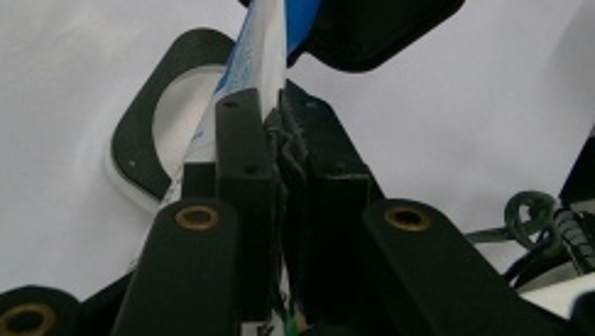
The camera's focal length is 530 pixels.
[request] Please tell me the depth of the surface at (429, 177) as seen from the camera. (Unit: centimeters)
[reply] ~35.7cm
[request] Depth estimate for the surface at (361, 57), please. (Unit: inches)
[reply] ~8.4in
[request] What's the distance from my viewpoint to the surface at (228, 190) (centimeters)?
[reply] ~8.2cm
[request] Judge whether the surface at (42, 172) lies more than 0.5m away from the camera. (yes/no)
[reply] no
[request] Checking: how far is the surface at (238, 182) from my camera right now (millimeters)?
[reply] ~81mm
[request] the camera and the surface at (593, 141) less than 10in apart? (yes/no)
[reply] no
